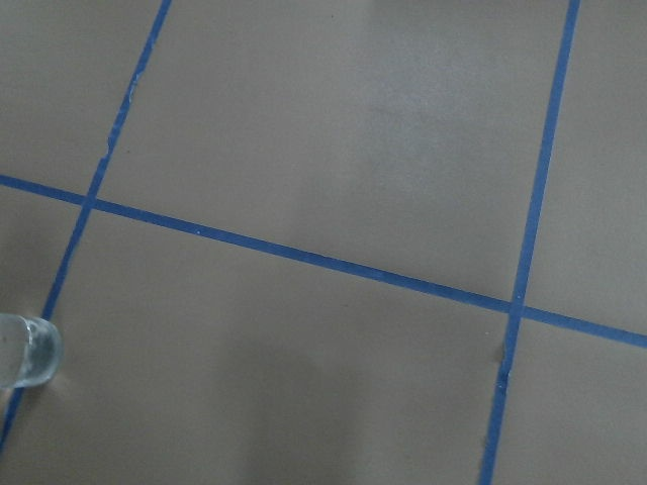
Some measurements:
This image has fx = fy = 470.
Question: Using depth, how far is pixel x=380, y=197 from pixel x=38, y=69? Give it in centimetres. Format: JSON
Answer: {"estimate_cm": 37.6}

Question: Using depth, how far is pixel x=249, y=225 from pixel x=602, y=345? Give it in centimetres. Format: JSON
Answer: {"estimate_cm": 31.9}

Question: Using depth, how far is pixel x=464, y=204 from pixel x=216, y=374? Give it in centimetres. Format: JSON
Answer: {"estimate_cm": 26.5}

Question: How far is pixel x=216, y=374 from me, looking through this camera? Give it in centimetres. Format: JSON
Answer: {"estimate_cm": 40.4}

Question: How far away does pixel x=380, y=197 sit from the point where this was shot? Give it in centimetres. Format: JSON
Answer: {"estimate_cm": 42.7}

